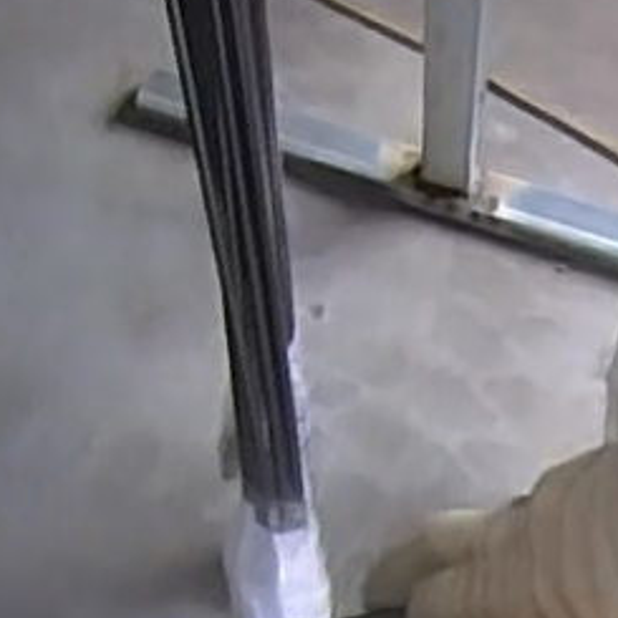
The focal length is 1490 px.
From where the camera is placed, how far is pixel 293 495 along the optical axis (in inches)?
40.14

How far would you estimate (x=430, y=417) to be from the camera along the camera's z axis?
1335mm

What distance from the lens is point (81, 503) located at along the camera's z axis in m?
1.301

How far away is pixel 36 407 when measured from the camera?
1.342 m

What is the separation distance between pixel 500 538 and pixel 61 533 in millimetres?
1010

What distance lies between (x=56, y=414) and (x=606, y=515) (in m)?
1.076

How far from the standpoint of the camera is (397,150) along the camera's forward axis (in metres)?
1.431

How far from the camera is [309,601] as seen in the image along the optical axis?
1089 mm

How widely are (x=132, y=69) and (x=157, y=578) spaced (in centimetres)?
52.2

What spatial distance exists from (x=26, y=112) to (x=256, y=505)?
2.111 ft

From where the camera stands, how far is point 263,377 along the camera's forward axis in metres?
0.955

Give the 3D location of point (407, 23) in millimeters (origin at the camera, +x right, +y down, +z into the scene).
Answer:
(102, -294, 1555)

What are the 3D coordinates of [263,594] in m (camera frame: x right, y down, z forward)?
(-0.033, 0.205, 1.067)

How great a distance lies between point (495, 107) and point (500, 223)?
143 mm

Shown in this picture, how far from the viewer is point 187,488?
1291 millimetres

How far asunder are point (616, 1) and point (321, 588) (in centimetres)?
77.5

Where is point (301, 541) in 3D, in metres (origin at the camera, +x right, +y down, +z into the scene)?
(-0.005, 0.167, 1.068)

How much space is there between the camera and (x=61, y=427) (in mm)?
1335
